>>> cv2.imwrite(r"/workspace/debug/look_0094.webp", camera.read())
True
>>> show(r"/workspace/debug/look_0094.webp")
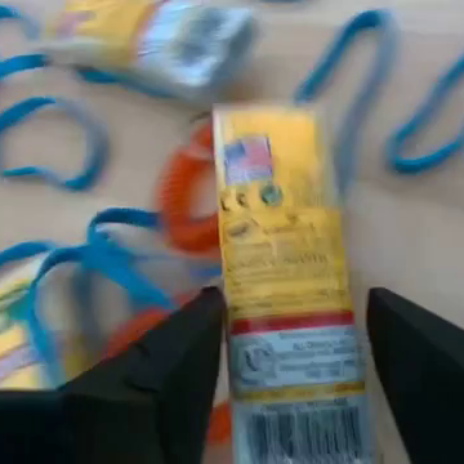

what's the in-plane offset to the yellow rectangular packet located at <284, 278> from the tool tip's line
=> 0.1 inches to the left, 0.4 inches up.
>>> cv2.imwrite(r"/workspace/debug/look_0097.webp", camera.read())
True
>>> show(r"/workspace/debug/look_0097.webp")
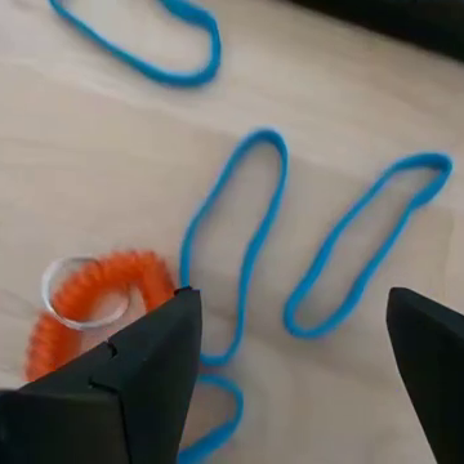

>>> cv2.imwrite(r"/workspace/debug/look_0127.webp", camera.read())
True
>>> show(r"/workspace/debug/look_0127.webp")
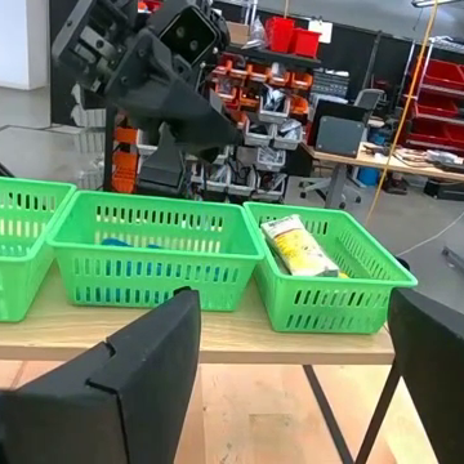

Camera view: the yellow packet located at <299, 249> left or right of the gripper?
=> Right.
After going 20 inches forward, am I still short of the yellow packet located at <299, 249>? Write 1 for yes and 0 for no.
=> 0
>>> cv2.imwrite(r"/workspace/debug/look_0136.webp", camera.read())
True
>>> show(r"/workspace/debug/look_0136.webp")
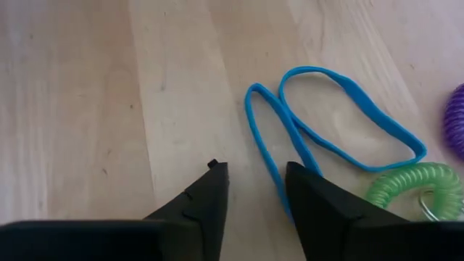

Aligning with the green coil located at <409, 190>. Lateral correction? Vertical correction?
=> 2.5 inches to the right, 0.1 inches down.
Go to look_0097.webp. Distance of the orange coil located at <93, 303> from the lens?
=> Approx. 4.8 inches.
